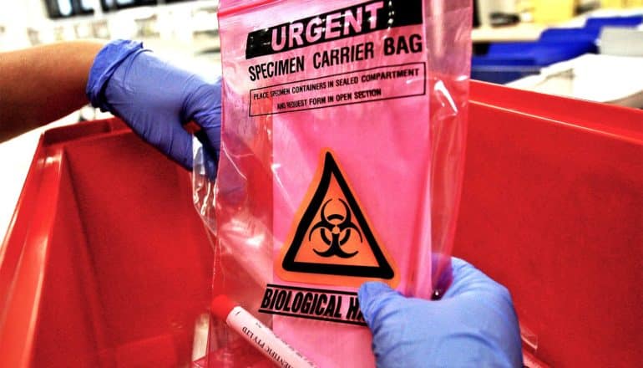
- Along the viewing direction, how far away is the orange biohazard triangle? No need to be exact.
- That's 15 inches.
- What is the depth value of the spot at (192, 118)? No need to be exact.
- I'd say 22 inches.
- How far is the spot at (375, 107) from me, looking through this camera? No need to be exact.
- That's 14 inches.
- Tell me how far into the scene the blue nitrile glove located at (158, 100) sits, measured from the camera. No need to be exact.
- I'd estimate 22 inches.
